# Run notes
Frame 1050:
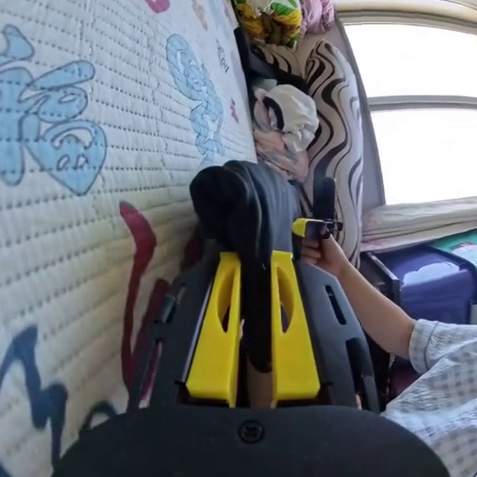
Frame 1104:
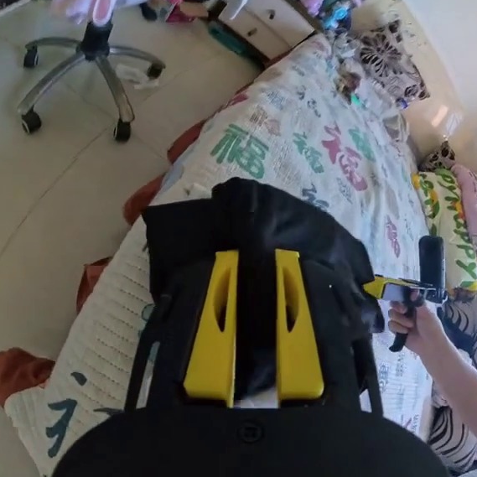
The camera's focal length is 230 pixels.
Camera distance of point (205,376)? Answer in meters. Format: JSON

{"result_m": 0.064}

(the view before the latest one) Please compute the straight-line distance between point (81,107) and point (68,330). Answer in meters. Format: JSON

{"result_m": 0.113}

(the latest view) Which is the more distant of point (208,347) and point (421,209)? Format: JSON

{"result": "point (421,209)"}

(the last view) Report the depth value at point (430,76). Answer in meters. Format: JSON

{"result_m": 1.182}

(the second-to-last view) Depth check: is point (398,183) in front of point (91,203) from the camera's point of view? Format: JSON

{"result": false}

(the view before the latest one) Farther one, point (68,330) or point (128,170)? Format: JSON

{"result": "point (128,170)"}

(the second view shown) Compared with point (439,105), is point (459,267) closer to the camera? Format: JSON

{"result": true}

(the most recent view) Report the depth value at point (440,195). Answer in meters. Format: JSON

{"result_m": 1.235}

